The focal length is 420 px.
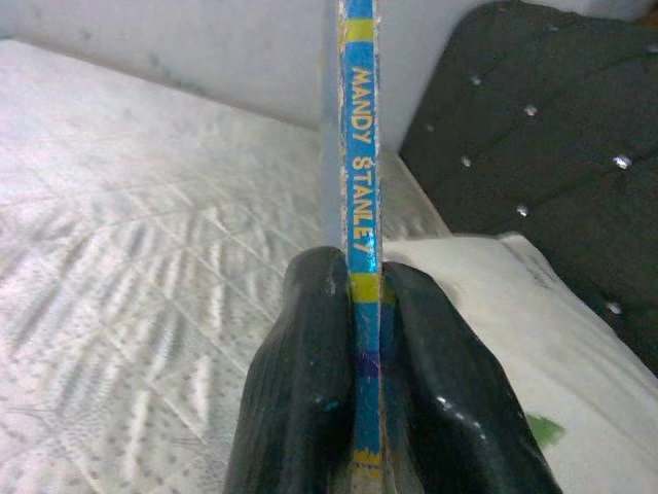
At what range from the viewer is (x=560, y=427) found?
44.9 cm

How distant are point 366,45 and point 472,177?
1054 mm

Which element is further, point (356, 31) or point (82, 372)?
point (82, 372)

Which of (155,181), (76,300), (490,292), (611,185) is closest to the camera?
(76,300)

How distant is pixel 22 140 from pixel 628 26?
3.828ft

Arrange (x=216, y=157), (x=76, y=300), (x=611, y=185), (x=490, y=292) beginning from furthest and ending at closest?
1. (x=216, y=157)
2. (x=611, y=185)
3. (x=490, y=292)
4. (x=76, y=300)

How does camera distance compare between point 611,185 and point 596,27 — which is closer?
point 611,185

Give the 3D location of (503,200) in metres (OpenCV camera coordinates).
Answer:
(0.384, -0.105, 0.953)

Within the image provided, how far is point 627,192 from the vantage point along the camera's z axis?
69.0 cm

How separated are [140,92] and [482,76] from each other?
3.074ft

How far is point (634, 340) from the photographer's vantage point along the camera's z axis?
2.100ft

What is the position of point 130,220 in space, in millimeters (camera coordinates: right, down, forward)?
(-342, -43, 699)

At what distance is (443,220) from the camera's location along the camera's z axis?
45.31 inches

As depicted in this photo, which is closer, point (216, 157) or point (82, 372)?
point (82, 372)

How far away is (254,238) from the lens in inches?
30.91

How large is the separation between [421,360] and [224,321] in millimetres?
561

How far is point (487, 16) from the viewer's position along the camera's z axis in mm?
1163

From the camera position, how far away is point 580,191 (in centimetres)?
77.3

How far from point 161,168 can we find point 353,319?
2.913 ft

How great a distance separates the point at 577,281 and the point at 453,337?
79.2cm

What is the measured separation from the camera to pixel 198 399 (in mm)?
481

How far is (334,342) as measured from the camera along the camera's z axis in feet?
0.213

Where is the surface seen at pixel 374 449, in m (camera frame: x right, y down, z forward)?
(0.008, 0.039, 0.081)
